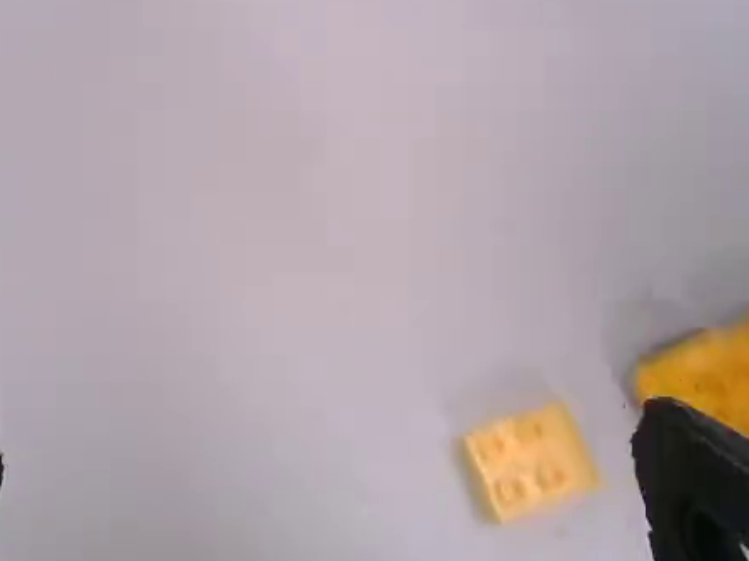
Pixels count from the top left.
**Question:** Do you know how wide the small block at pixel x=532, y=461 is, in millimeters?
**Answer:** 46 mm.

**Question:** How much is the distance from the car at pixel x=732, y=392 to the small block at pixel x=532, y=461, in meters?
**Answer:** 0.084 m.

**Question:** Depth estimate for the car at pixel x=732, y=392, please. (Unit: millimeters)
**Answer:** 251 mm.

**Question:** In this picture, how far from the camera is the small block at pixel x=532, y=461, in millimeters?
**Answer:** 242 mm.

